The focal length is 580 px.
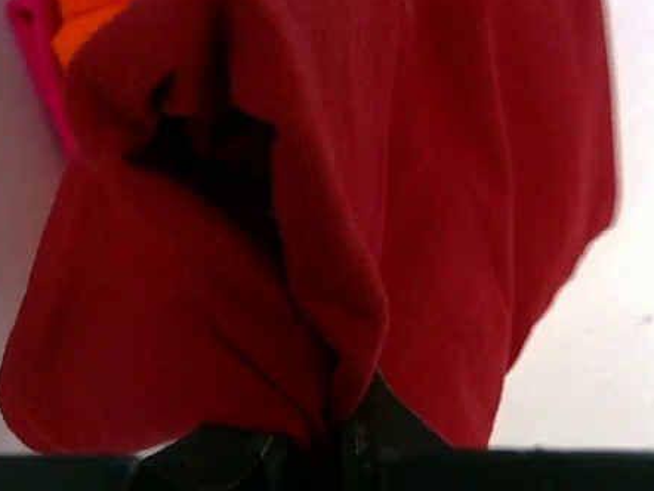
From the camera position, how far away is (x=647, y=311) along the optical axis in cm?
36.0

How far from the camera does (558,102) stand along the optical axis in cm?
24.0

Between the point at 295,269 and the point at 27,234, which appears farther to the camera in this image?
the point at 27,234

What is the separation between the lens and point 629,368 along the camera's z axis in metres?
0.370

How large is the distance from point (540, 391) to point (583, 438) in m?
0.051

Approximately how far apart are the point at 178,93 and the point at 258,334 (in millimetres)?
40

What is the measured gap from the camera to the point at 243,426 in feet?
0.293

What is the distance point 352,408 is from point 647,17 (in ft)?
1.045

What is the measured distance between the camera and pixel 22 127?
0.262m

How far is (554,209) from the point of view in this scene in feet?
0.814

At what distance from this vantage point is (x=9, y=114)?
254 millimetres

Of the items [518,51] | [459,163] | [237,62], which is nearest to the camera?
[237,62]

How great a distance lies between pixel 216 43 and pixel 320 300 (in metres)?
0.044

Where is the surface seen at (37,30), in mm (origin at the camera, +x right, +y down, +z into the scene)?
(-120, -89, 251)

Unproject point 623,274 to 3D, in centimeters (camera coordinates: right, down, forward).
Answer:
(18.7, 1.8, 35.4)

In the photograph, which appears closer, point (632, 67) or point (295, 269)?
point (295, 269)

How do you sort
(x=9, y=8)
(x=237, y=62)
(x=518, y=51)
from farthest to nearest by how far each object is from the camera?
1. (x=9, y=8)
2. (x=518, y=51)
3. (x=237, y=62)

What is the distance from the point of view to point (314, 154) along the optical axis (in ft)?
0.317

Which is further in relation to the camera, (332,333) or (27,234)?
(27,234)

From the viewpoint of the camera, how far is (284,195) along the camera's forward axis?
97mm

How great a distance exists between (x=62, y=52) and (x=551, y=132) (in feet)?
0.682

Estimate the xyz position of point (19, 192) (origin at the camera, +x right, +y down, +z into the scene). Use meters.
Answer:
(-0.134, -0.023, 0.258)
